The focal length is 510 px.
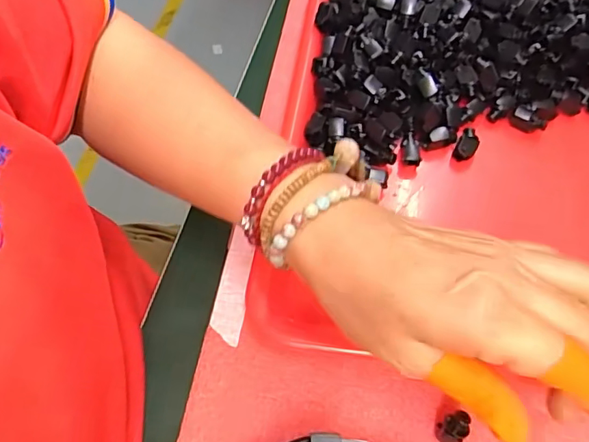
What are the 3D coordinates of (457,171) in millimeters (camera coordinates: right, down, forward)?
(114, -35, 356)

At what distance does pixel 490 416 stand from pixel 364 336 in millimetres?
56

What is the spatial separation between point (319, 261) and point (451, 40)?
22.0 centimetres

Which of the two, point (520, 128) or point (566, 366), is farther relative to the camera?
point (520, 128)

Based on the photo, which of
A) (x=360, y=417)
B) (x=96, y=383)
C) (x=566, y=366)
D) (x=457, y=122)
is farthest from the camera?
(x=457, y=122)

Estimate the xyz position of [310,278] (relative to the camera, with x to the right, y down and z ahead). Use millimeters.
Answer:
(7, 24, 213)

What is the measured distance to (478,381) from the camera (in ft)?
0.647

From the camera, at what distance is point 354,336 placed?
207mm

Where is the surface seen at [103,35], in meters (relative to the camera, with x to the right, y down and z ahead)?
(-0.103, -0.100, 0.275)

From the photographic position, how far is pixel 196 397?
28.2cm

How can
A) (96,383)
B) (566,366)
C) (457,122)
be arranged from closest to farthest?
1. (566,366)
2. (96,383)
3. (457,122)

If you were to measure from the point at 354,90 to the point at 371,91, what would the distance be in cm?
1.2

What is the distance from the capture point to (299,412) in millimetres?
279

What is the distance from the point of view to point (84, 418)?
217 mm

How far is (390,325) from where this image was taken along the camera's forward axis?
19.5 centimetres

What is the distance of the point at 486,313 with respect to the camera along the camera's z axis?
177mm

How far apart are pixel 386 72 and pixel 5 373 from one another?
28.9 cm

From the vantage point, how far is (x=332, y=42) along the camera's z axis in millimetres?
371

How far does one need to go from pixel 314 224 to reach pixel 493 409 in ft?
0.330

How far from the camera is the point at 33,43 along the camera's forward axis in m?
0.221

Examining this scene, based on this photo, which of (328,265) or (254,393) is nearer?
(328,265)

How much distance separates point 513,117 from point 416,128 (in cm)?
7.2

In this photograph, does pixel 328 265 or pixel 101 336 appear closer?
pixel 328 265
